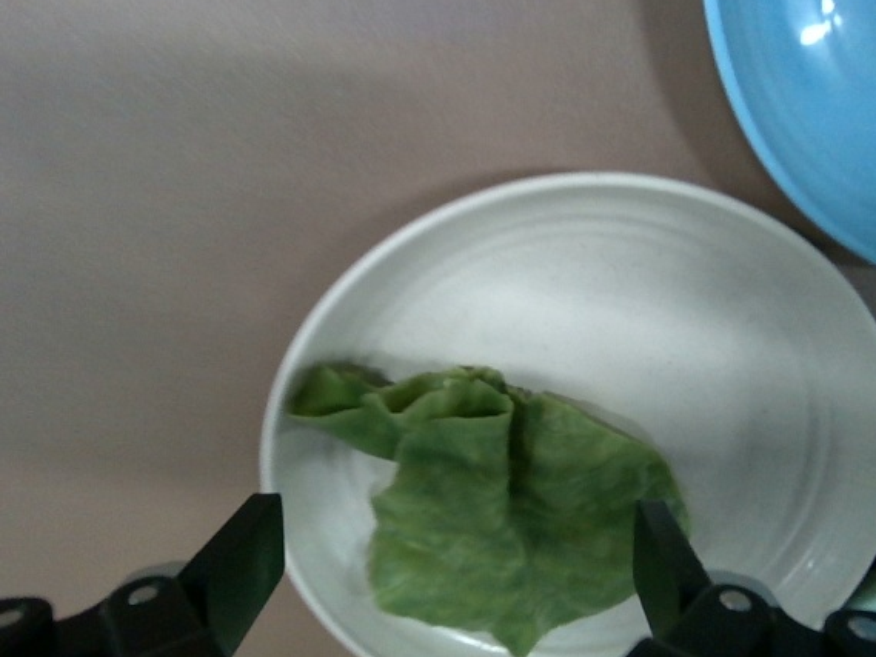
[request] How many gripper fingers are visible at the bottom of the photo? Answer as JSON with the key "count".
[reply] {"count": 2}
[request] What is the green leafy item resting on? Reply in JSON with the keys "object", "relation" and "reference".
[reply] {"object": "green leaf", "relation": "on", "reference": "white plate"}
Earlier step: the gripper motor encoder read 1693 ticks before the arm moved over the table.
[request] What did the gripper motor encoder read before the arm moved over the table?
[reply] 1693 ticks
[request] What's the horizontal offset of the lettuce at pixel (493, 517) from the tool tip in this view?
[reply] right by 9 mm
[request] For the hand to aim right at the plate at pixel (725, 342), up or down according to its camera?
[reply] up
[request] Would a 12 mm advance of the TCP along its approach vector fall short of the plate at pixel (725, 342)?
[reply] yep
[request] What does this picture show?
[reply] A black two-fingered gripper is positioned over a crumpled green leaf on a white plate, with part of a shiny blue dish in the top right corner.
